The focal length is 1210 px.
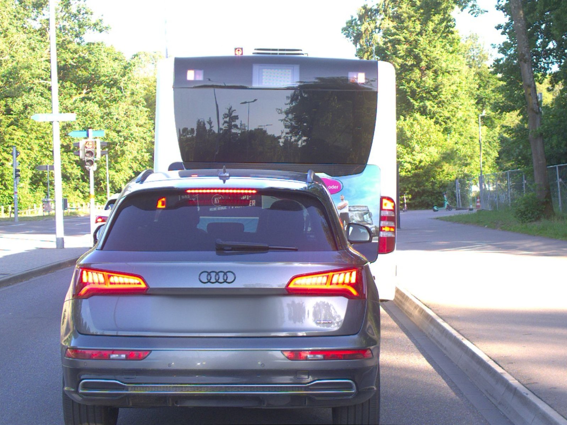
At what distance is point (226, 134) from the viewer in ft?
40.5

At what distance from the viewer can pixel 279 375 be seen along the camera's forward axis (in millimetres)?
6559

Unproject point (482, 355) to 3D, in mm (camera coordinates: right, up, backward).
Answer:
(1660, -1183, -10136)

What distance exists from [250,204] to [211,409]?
1.16m

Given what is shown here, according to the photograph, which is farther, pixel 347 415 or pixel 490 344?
pixel 490 344

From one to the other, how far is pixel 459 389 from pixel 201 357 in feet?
11.0

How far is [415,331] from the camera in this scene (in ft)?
43.2

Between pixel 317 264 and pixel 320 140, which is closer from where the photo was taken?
pixel 317 264

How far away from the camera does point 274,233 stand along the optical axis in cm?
666

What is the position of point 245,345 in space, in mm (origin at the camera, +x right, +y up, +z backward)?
(-205, -711, -6550)

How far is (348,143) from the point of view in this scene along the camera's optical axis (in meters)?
12.3

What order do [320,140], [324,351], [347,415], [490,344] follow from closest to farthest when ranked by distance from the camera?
[324,351] → [347,415] → [490,344] → [320,140]

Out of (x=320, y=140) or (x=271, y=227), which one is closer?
(x=271, y=227)

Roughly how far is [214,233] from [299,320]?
26.2 inches

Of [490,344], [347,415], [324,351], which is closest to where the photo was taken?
[324,351]

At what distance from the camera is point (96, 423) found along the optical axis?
7.09 metres

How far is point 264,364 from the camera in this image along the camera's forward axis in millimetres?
6501

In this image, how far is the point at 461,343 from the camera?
1120 cm

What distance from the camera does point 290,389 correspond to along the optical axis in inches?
258

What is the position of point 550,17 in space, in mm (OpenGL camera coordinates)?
(9735, 7070, -44255)

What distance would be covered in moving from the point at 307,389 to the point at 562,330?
555cm

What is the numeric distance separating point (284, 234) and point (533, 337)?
4.95m

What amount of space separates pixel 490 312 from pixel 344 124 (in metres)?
2.74
